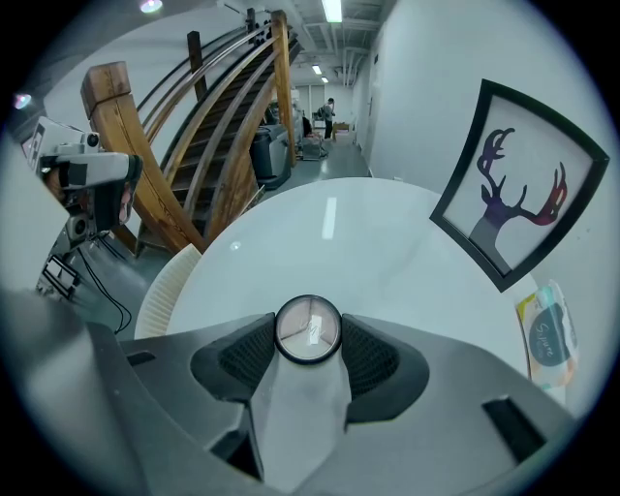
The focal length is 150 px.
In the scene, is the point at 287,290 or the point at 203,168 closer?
the point at 287,290

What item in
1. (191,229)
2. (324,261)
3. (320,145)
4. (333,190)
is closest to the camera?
(324,261)

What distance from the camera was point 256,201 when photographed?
1543 mm

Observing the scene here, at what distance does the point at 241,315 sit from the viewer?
117 millimetres

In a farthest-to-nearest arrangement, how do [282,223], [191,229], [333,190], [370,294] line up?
[191,229] → [333,190] → [282,223] → [370,294]

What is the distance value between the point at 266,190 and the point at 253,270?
176.8 centimetres

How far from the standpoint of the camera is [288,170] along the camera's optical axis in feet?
6.107

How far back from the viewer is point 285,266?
0.150 metres

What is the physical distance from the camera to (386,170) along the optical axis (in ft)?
4.095

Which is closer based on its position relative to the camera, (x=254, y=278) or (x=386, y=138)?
(x=254, y=278)

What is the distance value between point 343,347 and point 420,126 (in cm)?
112.0

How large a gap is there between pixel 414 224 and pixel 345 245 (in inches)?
4.52

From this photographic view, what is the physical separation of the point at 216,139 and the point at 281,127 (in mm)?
1061

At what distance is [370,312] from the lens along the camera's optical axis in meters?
0.116

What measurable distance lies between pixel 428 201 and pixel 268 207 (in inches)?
11.04

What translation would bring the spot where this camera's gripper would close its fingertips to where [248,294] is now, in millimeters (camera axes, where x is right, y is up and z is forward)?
(-52, 5, 23)

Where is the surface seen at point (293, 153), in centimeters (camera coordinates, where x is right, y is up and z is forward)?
(-25.0, 137.1, 198.2)

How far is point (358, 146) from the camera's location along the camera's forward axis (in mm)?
3248

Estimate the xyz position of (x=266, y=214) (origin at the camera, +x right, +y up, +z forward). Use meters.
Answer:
(-0.063, 0.044, 0.207)

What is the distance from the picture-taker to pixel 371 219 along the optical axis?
19.2 cm

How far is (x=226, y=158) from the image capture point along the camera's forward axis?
1016mm

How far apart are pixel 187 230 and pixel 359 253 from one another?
83.2 centimetres

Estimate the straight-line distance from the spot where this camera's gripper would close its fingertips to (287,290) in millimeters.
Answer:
32

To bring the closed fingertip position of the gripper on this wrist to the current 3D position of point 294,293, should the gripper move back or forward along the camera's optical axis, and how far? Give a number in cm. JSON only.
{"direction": "forward", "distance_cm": 2.5}

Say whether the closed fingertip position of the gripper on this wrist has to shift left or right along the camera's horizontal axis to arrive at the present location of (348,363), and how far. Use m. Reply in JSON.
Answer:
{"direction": "right", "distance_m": 0.032}

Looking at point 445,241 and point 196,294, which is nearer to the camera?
point 196,294

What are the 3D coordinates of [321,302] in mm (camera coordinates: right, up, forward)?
(8, -42, 100)
